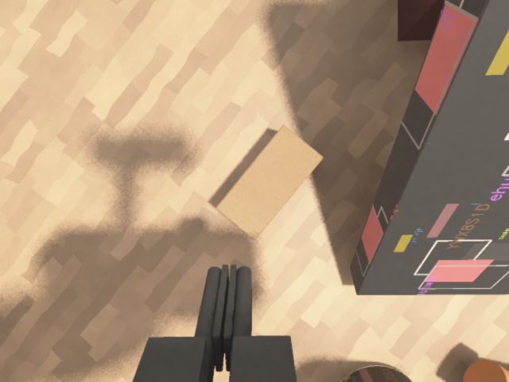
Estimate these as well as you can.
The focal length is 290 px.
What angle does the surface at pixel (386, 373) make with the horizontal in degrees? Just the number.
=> 90
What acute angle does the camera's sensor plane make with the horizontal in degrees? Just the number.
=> 3
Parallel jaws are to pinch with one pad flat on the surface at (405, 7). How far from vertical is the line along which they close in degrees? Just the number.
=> 90
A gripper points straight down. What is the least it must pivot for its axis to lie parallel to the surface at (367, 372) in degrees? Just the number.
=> 0
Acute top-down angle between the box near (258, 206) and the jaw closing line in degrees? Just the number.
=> 50
